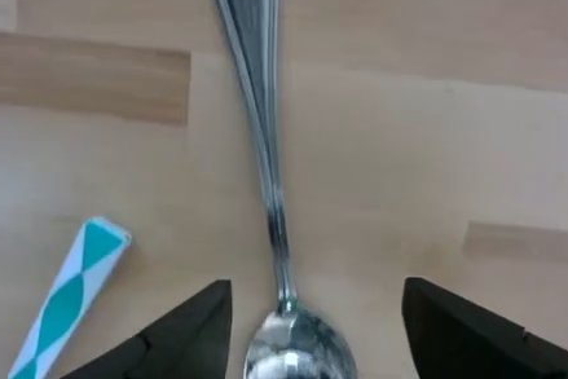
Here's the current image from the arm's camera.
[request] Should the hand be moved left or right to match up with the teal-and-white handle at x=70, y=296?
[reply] Left.
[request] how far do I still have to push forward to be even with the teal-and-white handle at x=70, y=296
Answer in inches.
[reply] 0.8 inches.
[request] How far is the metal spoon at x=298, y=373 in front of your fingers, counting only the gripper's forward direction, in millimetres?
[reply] 18 millimetres.
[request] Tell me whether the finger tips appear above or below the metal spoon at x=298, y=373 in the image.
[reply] Above.
